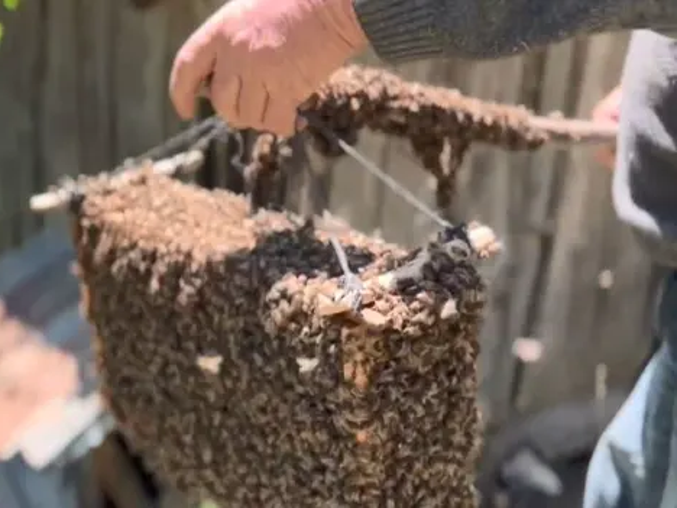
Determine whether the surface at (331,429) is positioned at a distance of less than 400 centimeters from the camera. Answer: Yes.
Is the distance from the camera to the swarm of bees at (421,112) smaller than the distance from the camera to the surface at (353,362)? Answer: No.
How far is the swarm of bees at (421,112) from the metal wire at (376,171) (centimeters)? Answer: 16.9 centimeters or so.
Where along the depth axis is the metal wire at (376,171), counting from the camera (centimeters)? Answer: The camera is 169.5 centimeters from the metal wire at (376,171).
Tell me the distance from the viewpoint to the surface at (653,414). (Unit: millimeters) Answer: Roughly 1827 millimeters.
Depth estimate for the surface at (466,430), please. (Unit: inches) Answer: Depth: 65.0 inches.
